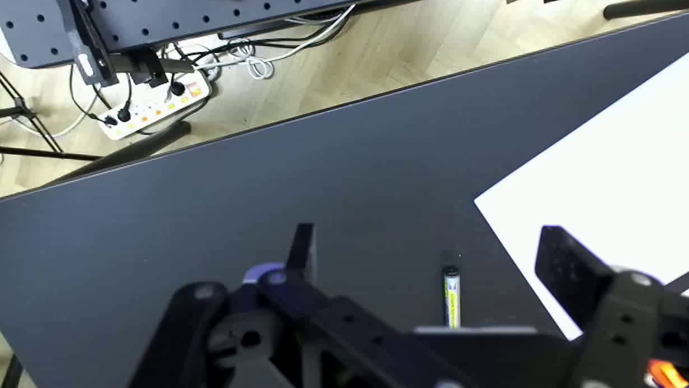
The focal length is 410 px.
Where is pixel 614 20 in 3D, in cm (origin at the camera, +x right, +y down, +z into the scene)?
(83.6, -53.7, 126.2)

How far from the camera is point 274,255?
1.654 ft

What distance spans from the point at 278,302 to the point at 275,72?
1.294m

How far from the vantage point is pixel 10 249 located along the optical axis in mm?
497

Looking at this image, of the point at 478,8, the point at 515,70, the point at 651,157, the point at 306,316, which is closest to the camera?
the point at 306,316

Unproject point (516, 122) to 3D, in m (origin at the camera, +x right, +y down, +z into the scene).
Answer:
(0.195, -0.080, 0.461)

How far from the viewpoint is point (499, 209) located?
0.493m

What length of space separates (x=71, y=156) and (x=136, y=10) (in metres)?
1.157

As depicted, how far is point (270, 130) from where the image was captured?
0.460 meters

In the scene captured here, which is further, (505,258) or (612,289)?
(505,258)

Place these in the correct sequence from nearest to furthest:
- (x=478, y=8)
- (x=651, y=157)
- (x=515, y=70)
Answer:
(x=515, y=70), (x=651, y=157), (x=478, y=8)

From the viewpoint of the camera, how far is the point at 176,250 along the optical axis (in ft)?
1.642

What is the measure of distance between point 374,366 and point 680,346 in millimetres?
93

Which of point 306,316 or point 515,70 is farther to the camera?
point 515,70

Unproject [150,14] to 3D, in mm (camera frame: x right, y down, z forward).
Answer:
(-220, -204, 473)

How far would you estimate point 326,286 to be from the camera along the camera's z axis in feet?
1.702

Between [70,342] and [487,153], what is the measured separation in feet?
1.870

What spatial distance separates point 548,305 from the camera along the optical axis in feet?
1.767

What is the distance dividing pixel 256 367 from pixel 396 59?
3.422 ft

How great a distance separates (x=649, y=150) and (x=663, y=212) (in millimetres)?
87

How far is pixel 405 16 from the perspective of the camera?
1273mm

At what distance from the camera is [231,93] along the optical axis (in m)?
1.332

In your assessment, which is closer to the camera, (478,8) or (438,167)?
(438,167)
